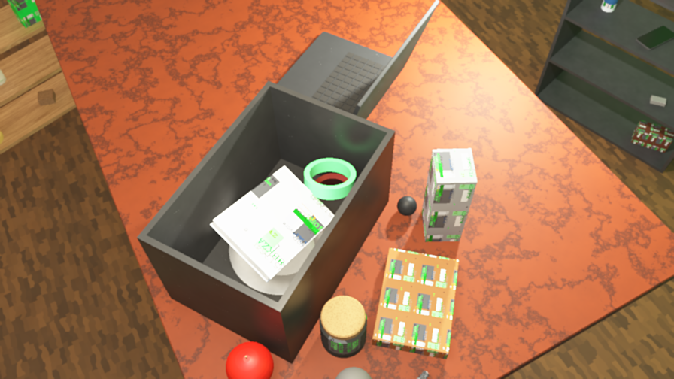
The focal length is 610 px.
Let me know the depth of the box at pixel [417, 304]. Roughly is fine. That's 1.07 m.
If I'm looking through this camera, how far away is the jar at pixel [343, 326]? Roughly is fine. Somewhere near 0.98 m.
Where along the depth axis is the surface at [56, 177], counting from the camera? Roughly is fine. It's roughly 2.42 m from the lens.
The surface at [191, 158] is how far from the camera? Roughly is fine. I'd estimate 1.31 m.
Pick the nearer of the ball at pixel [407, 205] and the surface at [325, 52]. The ball at pixel [407, 205] is closer to the camera.
